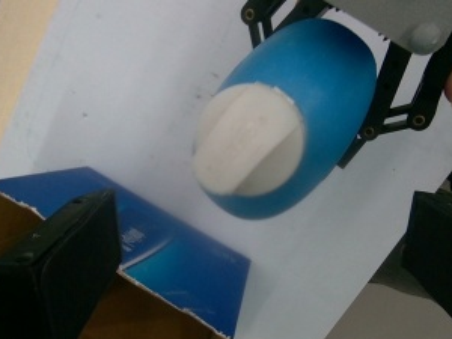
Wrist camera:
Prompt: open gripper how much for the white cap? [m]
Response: ~0.030 m

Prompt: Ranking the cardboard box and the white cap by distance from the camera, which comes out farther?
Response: The cardboard box

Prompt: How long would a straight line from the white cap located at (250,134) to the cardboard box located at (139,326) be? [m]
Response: ~0.327 m

